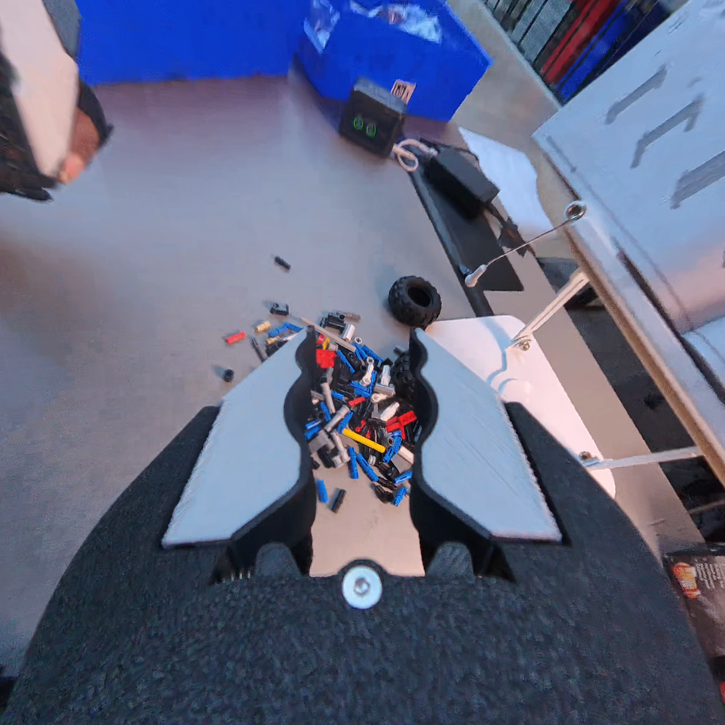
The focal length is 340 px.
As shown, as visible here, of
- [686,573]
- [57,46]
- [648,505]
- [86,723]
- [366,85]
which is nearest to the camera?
[86,723]

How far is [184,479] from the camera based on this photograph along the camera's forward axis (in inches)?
2.86

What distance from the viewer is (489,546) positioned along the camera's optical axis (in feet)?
0.20

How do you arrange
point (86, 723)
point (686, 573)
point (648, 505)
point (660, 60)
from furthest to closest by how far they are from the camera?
point (648, 505)
point (686, 573)
point (660, 60)
point (86, 723)

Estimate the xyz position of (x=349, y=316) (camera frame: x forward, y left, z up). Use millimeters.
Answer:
(324, 12, 43)

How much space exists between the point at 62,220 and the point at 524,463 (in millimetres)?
347

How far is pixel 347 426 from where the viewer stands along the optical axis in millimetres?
268

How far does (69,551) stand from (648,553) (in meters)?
0.25

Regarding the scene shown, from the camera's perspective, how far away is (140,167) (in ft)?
1.03

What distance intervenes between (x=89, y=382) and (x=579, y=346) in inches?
20.62

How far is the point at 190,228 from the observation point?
305 mm

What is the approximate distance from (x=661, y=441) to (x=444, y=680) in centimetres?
215.4

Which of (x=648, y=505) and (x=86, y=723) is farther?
(x=648, y=505)

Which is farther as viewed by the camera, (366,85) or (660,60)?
(366,85)

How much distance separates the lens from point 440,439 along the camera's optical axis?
0.08 m

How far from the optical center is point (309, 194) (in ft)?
1.27

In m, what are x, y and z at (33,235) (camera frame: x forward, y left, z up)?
(0.249, 0.236, 0.091)

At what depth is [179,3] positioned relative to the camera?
0.33 metres

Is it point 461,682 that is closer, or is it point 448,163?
point 461,682

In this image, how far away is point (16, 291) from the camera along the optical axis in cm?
22.9

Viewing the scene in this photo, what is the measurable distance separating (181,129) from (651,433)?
6.925 ft

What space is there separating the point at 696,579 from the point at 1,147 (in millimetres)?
535

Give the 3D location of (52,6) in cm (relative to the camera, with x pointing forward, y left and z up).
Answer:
(14.8, 13.1, 15.0)
